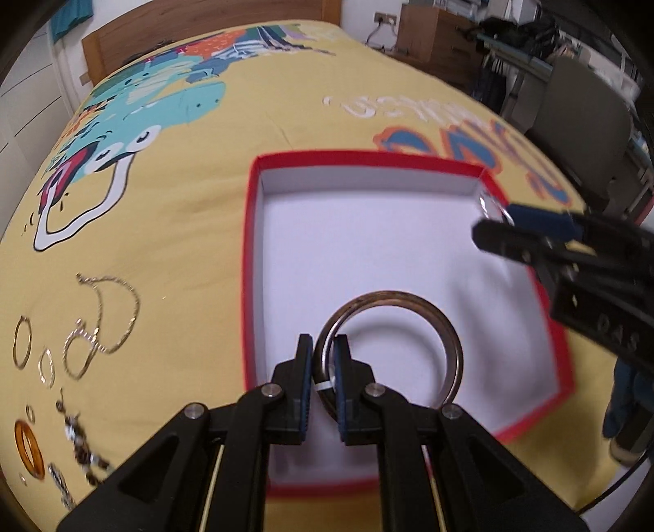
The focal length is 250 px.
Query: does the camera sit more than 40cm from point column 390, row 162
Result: nope
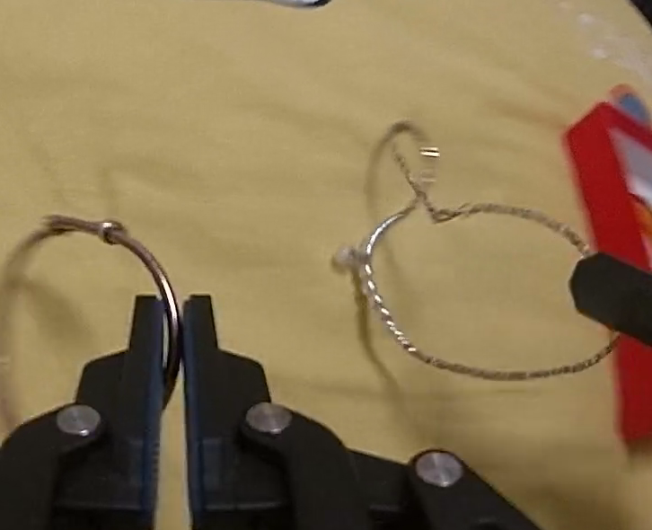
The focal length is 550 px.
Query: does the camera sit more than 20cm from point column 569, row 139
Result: yep
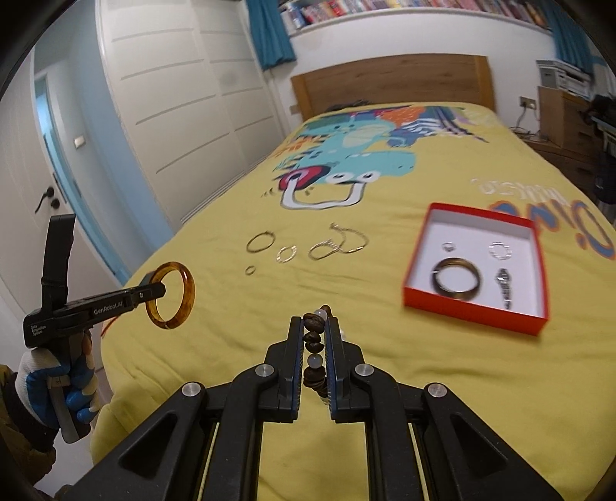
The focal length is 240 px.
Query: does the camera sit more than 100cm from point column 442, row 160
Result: nope
